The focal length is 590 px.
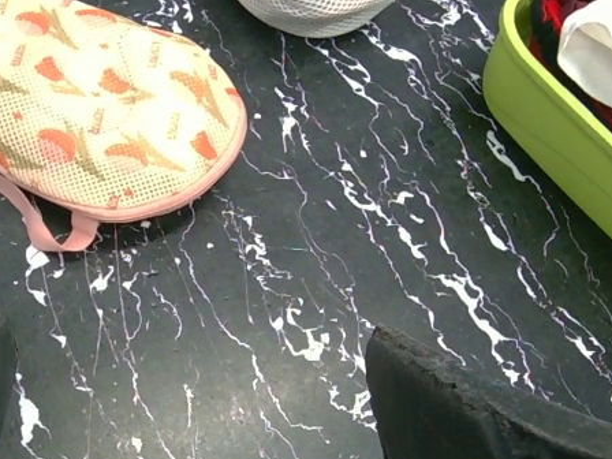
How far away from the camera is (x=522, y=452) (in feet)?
0.271

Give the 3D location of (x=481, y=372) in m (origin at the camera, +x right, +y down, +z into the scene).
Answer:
(0.120, 0.101, 0.435)

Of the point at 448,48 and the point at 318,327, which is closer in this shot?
the point at 318,327

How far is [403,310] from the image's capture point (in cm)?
44.1

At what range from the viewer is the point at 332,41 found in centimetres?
54.7

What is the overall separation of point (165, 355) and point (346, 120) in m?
0.250

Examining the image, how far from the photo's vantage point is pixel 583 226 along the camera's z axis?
20.71 inches

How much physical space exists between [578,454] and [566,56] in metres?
0.447

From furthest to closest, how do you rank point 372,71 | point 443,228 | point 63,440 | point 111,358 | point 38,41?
point 372,71 > point 443,228 > point 38,41 > point 111,358 > point 63,440

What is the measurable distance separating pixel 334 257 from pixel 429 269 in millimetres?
74

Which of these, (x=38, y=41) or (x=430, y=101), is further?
(x=430, y=101)

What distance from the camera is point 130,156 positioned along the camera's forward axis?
0.380m

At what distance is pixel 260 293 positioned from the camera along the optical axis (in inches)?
16.29

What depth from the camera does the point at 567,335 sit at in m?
0.471

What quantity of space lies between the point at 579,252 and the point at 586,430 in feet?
1.502

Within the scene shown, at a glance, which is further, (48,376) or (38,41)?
(38,41)

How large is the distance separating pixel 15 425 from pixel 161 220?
0.170 metres

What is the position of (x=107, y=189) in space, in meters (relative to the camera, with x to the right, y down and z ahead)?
(-0.128, -0.026, 0.367)

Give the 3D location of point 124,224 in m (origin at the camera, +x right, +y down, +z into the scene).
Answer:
(-0.129, -0.004, 0.407)

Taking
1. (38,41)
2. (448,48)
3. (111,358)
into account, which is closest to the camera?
(111,358)

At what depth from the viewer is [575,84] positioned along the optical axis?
1.634ft

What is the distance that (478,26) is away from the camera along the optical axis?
0.608 metres

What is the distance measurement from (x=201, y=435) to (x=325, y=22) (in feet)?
1.153
